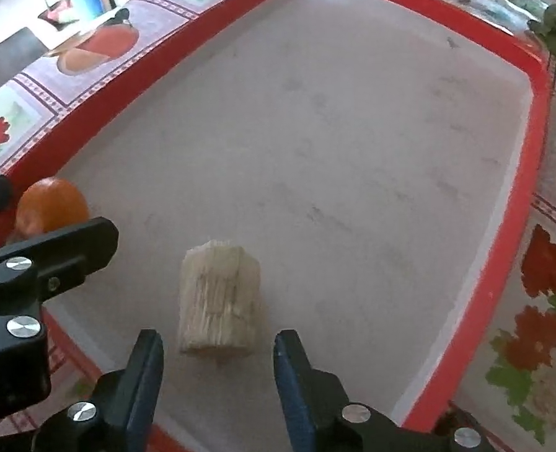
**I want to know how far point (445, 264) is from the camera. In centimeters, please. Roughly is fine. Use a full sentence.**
Measured from the camera, point (445, 264) is 16 cm away.

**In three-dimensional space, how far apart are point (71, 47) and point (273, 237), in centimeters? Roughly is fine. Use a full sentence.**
Going straight from point (71, 47) to point (273, 237) covers 22 cm.

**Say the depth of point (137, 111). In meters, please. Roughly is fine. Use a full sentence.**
Seen from the camera, point (137, 111) lies at a depth of 0.20 m.

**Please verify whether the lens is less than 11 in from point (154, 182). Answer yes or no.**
yes

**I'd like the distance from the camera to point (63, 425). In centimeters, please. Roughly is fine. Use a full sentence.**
The z-distance from the camera to point (63, 425) is 6 cm.

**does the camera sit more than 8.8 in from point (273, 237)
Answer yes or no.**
no

